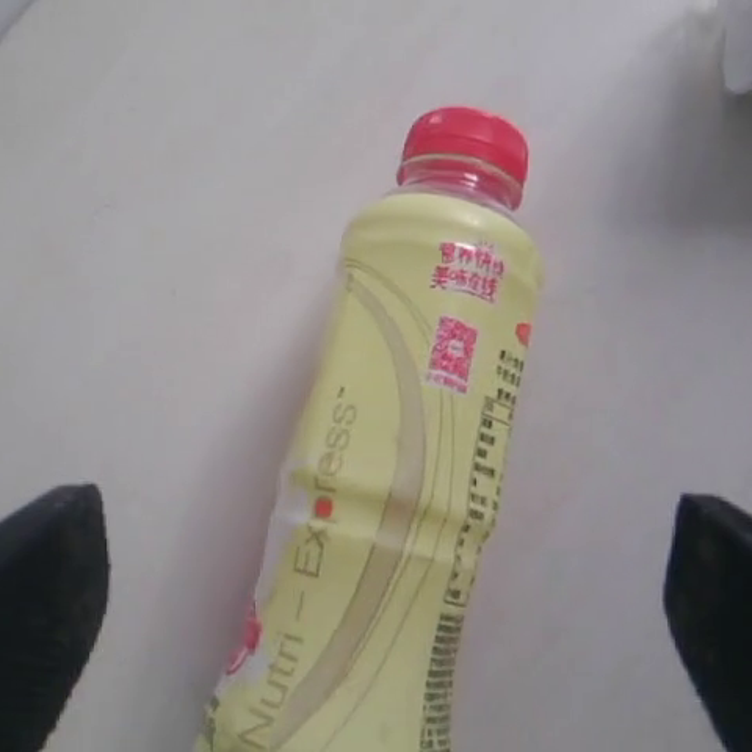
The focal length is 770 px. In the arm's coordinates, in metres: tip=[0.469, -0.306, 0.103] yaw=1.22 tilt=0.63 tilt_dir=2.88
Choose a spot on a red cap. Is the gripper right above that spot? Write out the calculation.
Red cap: pixel (466, 132)
Going straight down, the gripper lands at: (412, 548)
Offset right in the image ~ 0.015 m
Offset up in the image ~ 0.121 m
Image right, in the arm's axes = (cos(yaw), sin(yaw)) = (cos(1.22), sin(1.22)) = (0.344, 0.939)
Image up, in the arm's axes = (-sin(yaw), cos(yaw)) = (-0.939, 0.344)
Move = offset right * image right + offset up * image up = 0.015 * (0.344, 0.939) + 0.121 * (-0.939, 0.344) = (-0.108, 0.056) m
New position = tip + move = (0.469, -0.306) + (-0.108, 0.056) = (0.361, -0.250) m
Length of the move = sqrt((-0.108)**2 + 0.056**2) = 0.122 m
Lined up (within 0.02 m)? 0.122 >= 0.02, so no
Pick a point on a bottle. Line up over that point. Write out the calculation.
Bottle: pixel (386, 509)
Going straight down, the gripper lands at: (412, 548)
Offset right in the image ~ -0.007 m
Offset up in the image ~ 0.009 m
Image right, in the arm's axes = (cos(yaw), sin(yaw)) = (cos(1.22), sin(1.22)) = (0.344, 0.939)
Image up, in the arm's axes = (-sin(yaw), cos(yaw)) = (-0.939, 0.344)
Move = offset right * image right + offset up * image up = -0.007 * (0.344, 0.939) + 0.009 * (-0.939, 0.344) = (-0.011, -0.003) m
New position = tip + move = (0.469, -0.306) + (-0.011, -0.003) = (0.458, -0.309) m
Length of the move = sqrt((-0.011)**2 + (-0.003)**2) = 0.011 m
Already lined up (within 0.02 m)? 0.011 < 0.02, so yes
